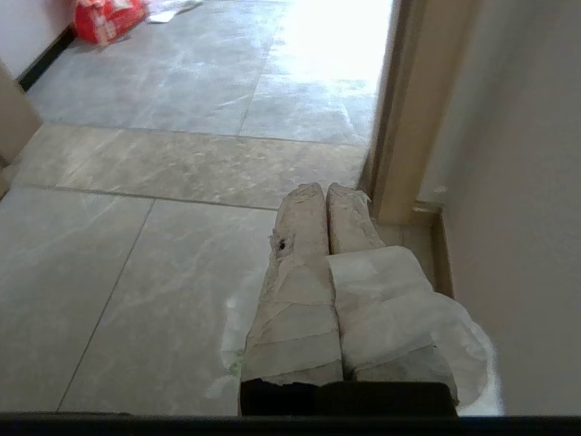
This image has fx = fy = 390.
> How much extra depth does the spot at pixel [103, 143] have over the spot at pixel [63, 346]? No need to be exact.
35 cm
> Am I right that the spot at pixel [551, 25] is closer to the camera than the spot at pixel [217, 298], or not? Yes or no?
yes
> Can you measure the spot at pixel [63, 346] to the spot at pixel [137, 299]? No need to be exact.
16 cm
